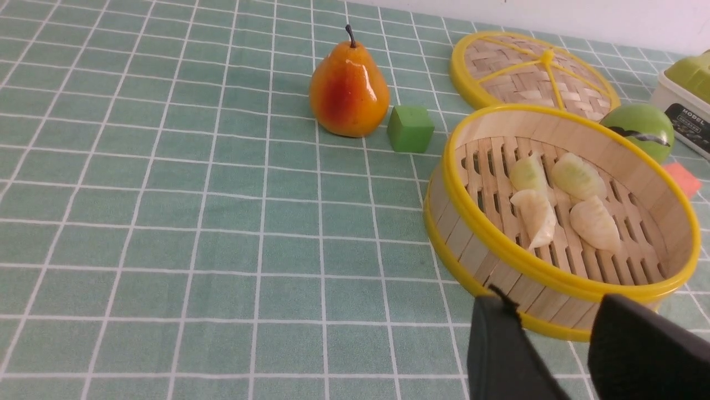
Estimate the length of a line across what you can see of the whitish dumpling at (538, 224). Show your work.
True span ≈ 5.0 cm
Edge pixels: (525, 189), (546, 245)
Span in the image = √((546 - 525)² + (245 - 189)²) = 60 px
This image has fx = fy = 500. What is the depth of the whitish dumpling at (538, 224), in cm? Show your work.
Depth = focal length · true span / span in the image = 500 · 5.0 / 60 = 41.7 cm
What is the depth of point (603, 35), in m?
0.803
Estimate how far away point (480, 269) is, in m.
0.385
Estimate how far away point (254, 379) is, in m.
0.322
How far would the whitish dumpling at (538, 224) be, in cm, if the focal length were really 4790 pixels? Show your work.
Depth = focal length · true span / span in the image = 4790 · 5.0 / 60 = 399.2 cm
